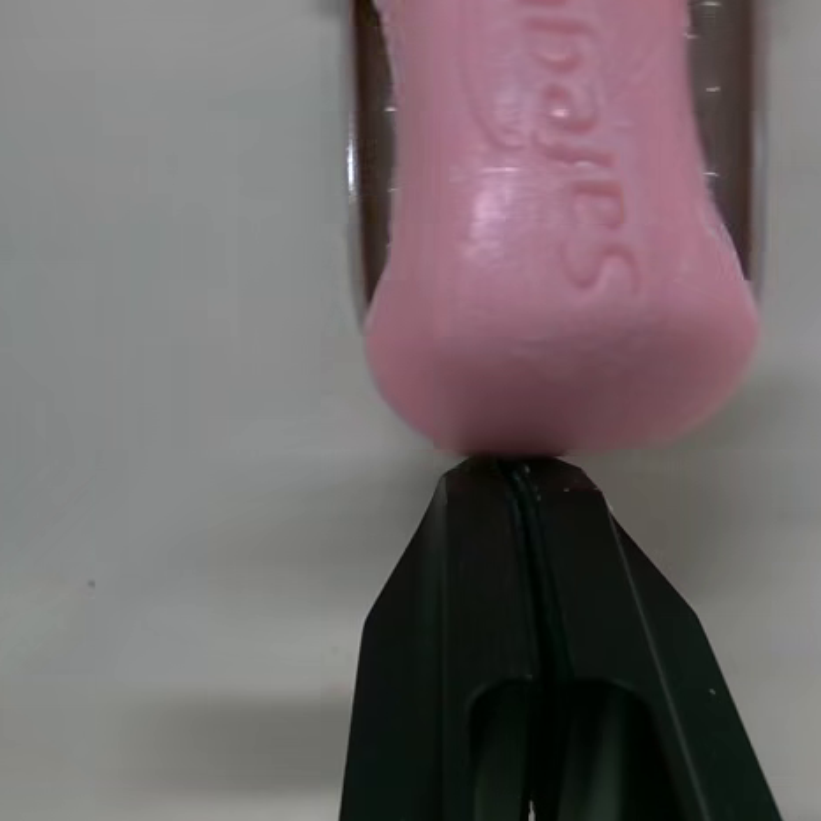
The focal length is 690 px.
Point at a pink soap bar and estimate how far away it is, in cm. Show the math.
Pixel: (547, 210)
Endpoints: (390, 226), (724, 226)
Apparent span = 724 - 390 = 334 px
Physical span ~ 3.7 cm
Distance from the camera = focal length * physical span / apparent span = 690 * 3.7 / 334 = 7.6 cm
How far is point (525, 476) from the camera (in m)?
0.077
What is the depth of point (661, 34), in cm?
7.3
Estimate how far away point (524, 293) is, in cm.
7.0
